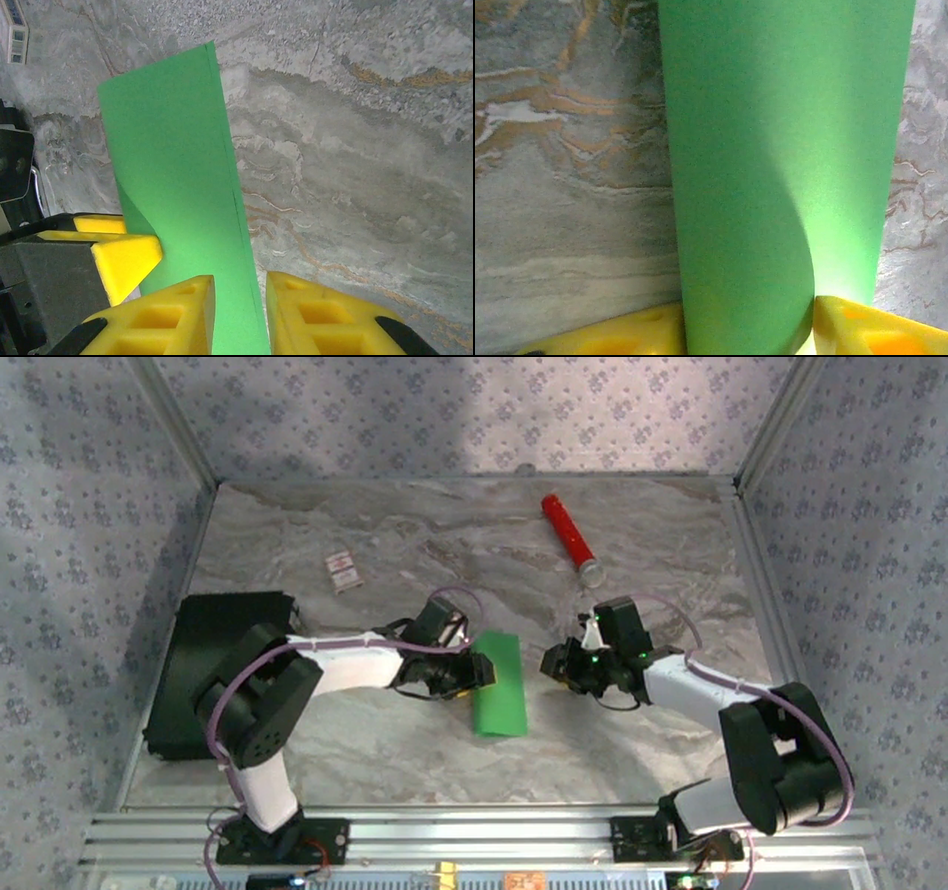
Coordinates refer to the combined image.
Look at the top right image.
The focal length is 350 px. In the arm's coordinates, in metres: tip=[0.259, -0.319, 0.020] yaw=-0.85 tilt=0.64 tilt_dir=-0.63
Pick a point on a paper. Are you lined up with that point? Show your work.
Paper: at (783, 149)
Going straight down, the gripper lands at: (748, 316)
Error right in the picture ≈ 0.000 m
Error up in the picture ≈ 0.048 m
Picture right, in the arm's axes = (cos(yaw), sin(yaw)) = (cos(-0.85), sin(-0.85)) = (0.660, -0.751)
Picture up, in the arm's axes = (-sin(yaw), cos(yaw)) = (0.751, 0.660)
Move = error right · picture right + error up · picture up = 0.000 · (0.660, -0.751) + 0.048 · (0.751, 0.660) = (0.036, 0.032) m
New position = tip + move = (0.259, -0.319) + (0.036, 0.032) = (0.295, -0.287) m
Length of the move = √(0.036² + 0.032²) = 0.048 m
Lined up (within 0.02 m)? 0.048 ≥ 0.02, so no
